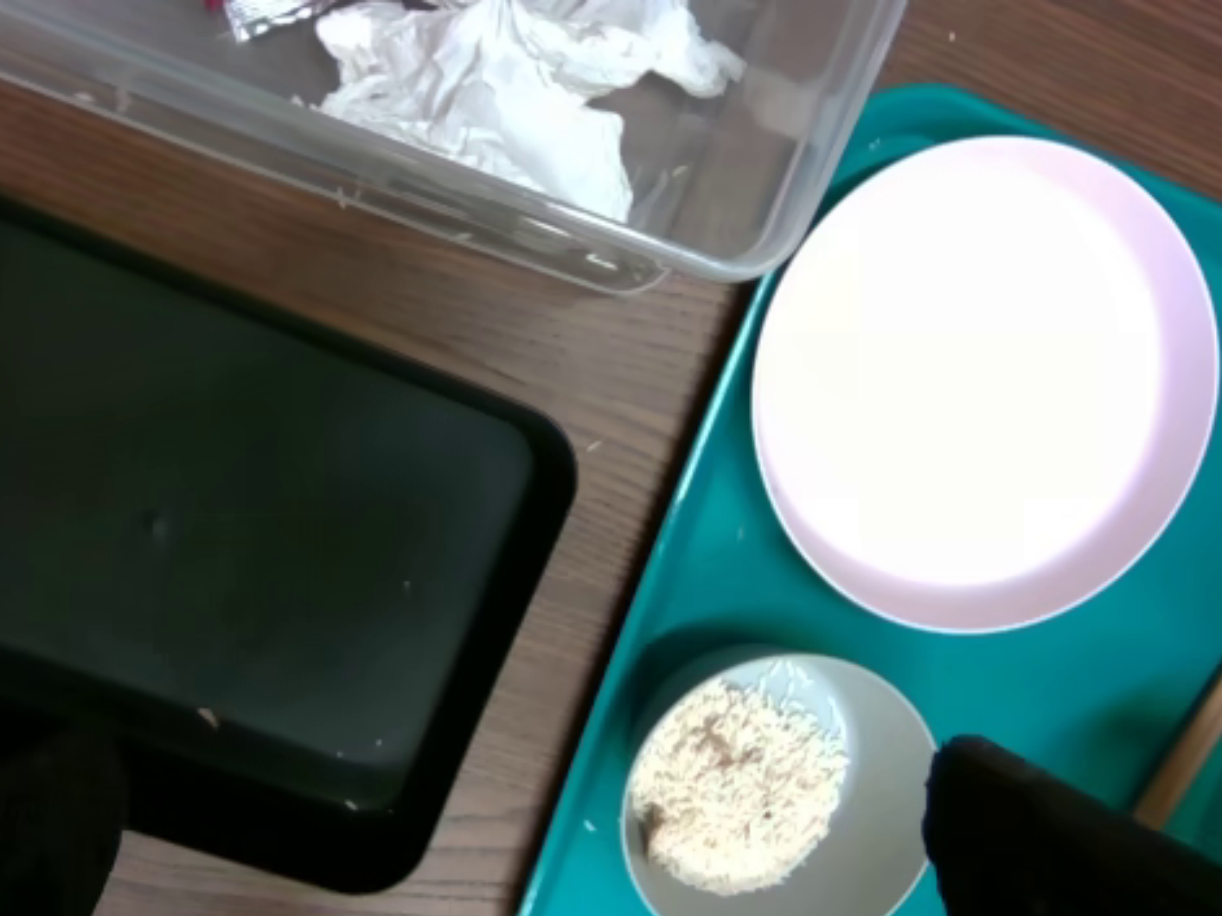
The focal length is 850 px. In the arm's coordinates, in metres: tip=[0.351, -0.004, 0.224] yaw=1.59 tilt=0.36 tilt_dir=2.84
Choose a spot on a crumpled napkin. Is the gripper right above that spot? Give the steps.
Crumpled napkin: at (502, 92)
Spot straight below the gripper: (455, 486)
Gap right in the image: about 0.013 m
Gap up in the image: about 0.133 m
Image right, in the arm's axes = (cos(yaw), sin(yaw)) = (cos(1.59), sin(1.59)) = (-0.019, 1.000)
Image up, in the arm's axes = (-sin(yaw), cos(yaw)) = (-1.000, -0.019)
Move = gap right * image right + gap up * image up = 0.013 * (-0.019, 1.000) + 0.133 * (-1.000, -0.019) = (-0.133, 0.010) m
Target = tip + move = (0.351, -0.004) + (-0.133, 0.010) = (0.218, 0.006) m
Length of the move = sqrt((-0.133)^2 + 0.010^2) = 0.133 m
Lined up (within 0.02 m)? 0.133 >= 0.02, so no
